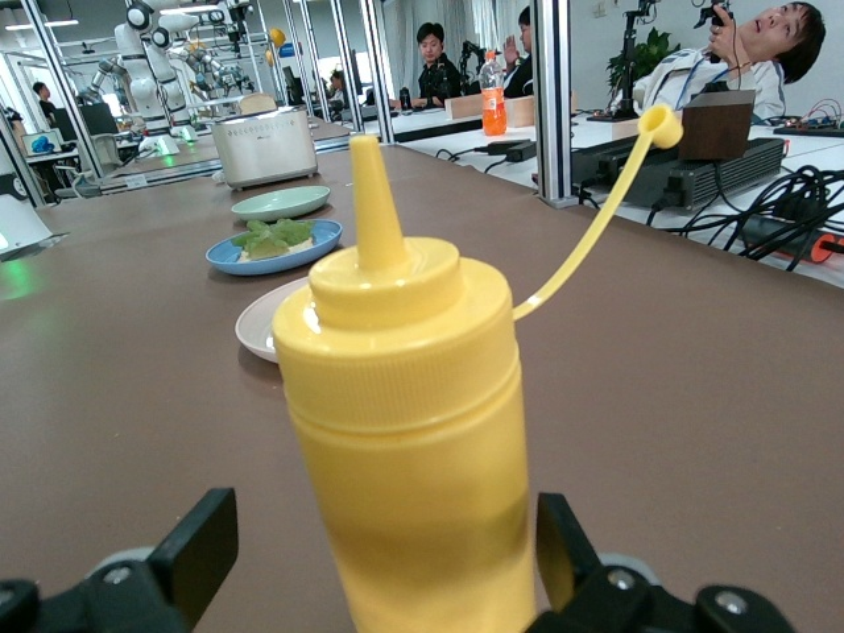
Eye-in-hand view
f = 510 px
(1) How much distance separates the camera from the yellow squeeze bottle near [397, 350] in cm?
Solution: Estimated at 10.3 centimetres.
(2) The gripper should point straight at the yellow squeeze bottle. How far must it move in each in-plane direction in cm?
Solution: The offset is 0.5 centimetres right and 6.0 centimetres up.
